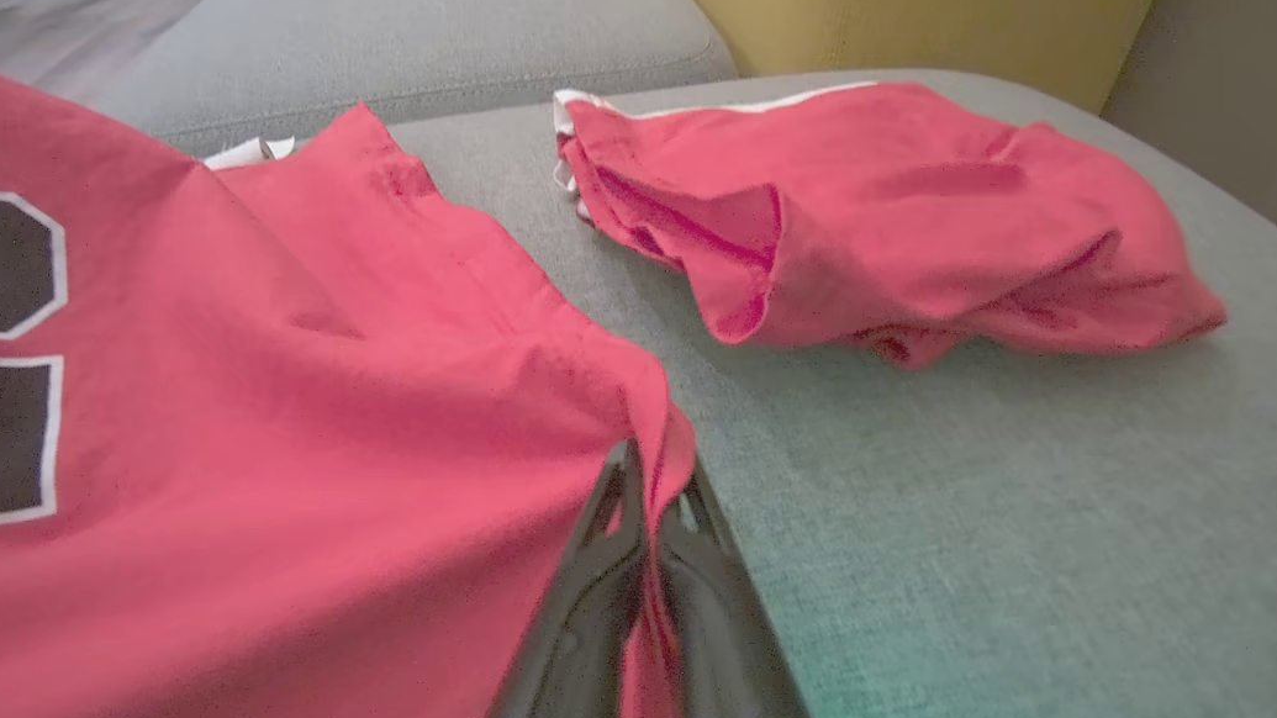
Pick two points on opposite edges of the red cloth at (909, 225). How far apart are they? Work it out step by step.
Physical size ~ 15.6 cm
Opposite edges: (605, 232), (1172, 219)
Size in the image = sqrt((1172 - 605)**2 + (232 - 219)**2) = 567 px
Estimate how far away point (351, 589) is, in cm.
11.5
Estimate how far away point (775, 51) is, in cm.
52.7
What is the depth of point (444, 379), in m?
0.134
